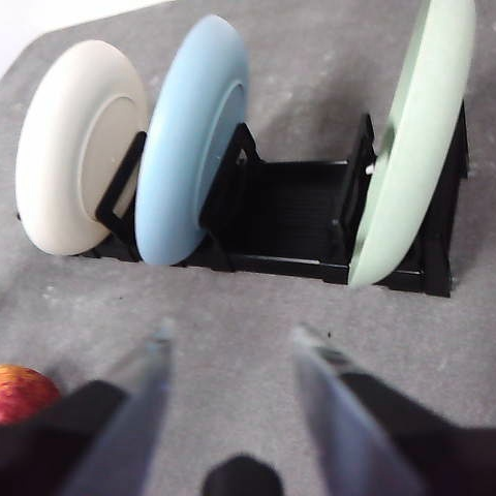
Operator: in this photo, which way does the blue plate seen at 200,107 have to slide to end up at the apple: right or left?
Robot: left
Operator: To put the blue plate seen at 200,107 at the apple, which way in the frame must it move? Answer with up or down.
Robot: down
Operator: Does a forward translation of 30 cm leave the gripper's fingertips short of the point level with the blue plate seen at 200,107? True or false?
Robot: false
